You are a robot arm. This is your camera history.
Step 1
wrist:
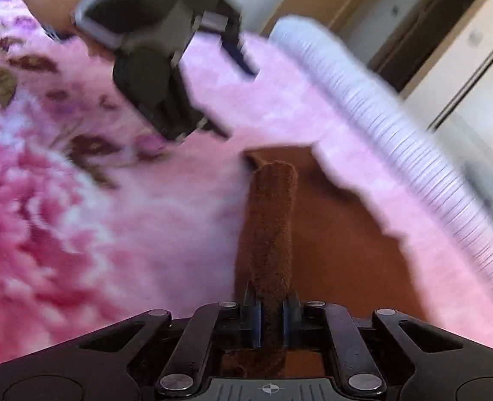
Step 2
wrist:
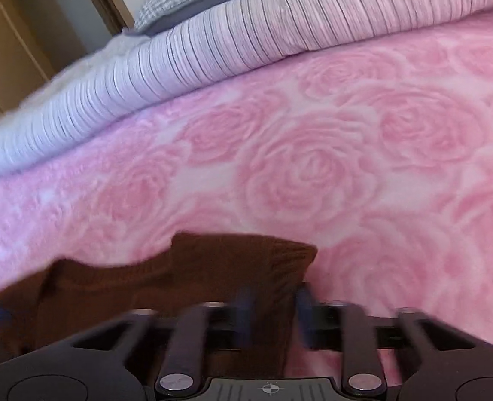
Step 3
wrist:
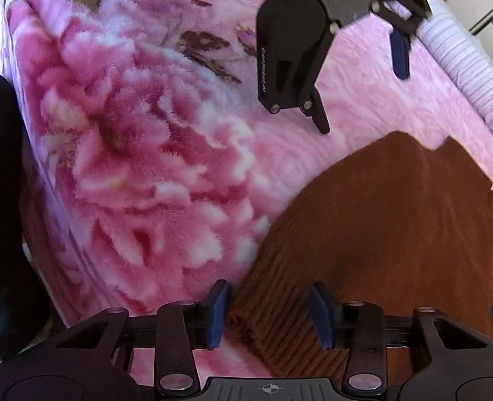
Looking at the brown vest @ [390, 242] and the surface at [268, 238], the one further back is the brown vest @ [390, 242].
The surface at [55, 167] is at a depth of 0.140 metres.
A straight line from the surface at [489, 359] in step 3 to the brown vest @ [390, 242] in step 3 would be 0.180 metres long.
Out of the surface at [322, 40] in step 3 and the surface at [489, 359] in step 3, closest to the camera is the surface at [489, 359] in step 3.
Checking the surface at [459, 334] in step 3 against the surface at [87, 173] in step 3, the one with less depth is the surface at [459, 334] in step 3.
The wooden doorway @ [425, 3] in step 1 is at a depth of 2.387 metres.
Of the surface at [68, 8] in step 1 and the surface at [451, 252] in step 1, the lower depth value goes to the surface at [68, 8] in step 1.
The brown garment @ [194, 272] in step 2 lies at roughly 0.187 metres from the camera.
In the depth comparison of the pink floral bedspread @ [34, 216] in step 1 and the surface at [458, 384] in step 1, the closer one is the surface at [458, 384] in step 1.
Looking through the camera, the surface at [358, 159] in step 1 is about 0.679 metres away.
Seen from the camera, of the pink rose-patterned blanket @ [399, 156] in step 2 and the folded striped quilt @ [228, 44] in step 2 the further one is the folded striped quilt.
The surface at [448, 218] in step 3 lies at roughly 0.284 metres from the camera.
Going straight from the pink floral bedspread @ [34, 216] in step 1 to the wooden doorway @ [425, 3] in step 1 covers 3.513 metres.
